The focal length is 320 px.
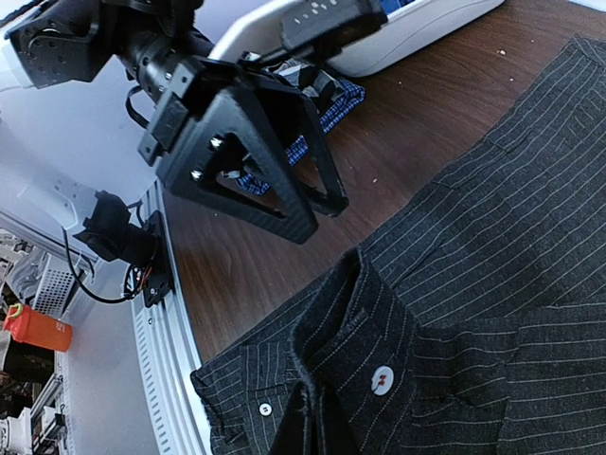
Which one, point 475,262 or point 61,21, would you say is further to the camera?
point 475,262

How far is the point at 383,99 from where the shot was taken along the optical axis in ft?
1.241

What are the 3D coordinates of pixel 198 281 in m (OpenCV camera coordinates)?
(-0.149, 0.075, 0.417)

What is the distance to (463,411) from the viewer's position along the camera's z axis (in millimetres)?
175

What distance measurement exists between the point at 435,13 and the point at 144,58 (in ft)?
1.135

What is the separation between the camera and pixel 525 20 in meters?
0.303

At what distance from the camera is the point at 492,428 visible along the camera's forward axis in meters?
0.154

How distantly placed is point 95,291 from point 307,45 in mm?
718

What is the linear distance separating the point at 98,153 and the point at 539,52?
0.769 metres

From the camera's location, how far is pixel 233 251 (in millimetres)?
403

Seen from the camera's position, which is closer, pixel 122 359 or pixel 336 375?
pixel 336 375

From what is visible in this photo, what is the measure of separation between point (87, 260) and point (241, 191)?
0.521 m

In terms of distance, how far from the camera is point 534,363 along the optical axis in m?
0.158

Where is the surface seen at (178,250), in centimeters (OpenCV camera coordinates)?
(-20.4, 4.0, 48.0)

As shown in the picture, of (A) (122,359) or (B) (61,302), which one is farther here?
(B) (61,302)

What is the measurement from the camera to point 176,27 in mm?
162

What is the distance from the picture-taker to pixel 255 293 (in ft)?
1.150

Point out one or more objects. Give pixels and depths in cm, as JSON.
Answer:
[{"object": "buttoned cuff", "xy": [365, 365], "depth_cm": 10.8}]
